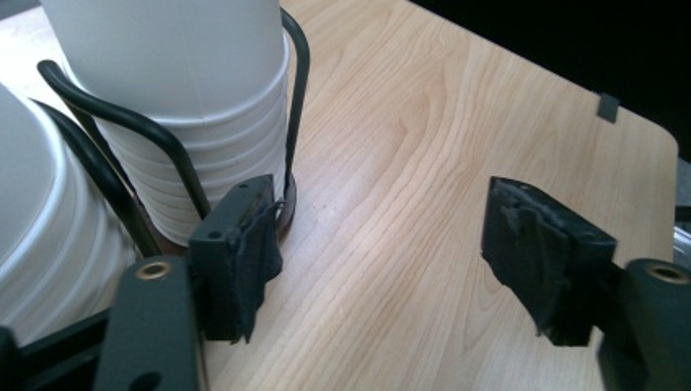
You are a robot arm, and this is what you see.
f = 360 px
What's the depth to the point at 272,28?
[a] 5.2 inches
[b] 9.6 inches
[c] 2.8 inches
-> a
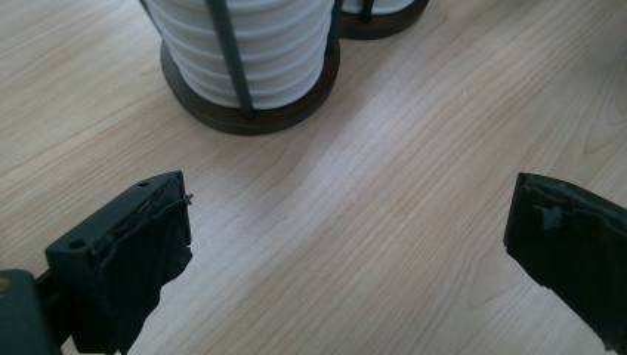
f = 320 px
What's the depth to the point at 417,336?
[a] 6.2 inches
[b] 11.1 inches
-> a
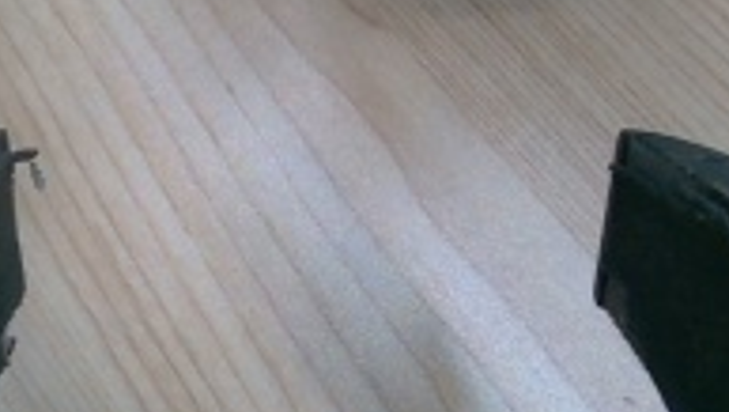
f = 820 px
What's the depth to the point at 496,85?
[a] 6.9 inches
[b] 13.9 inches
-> a
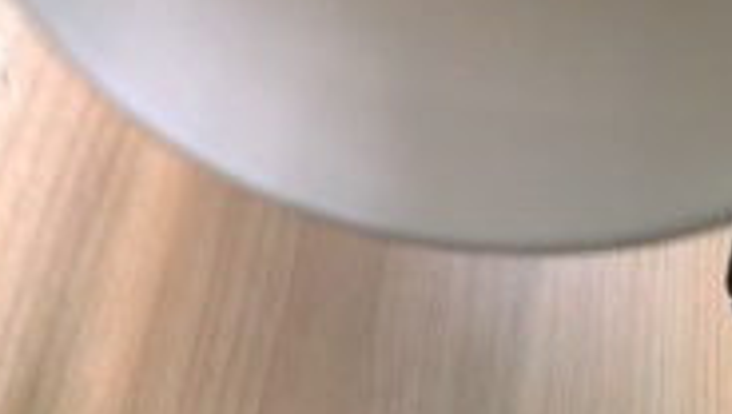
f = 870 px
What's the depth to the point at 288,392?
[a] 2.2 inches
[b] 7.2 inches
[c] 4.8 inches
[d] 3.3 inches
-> b
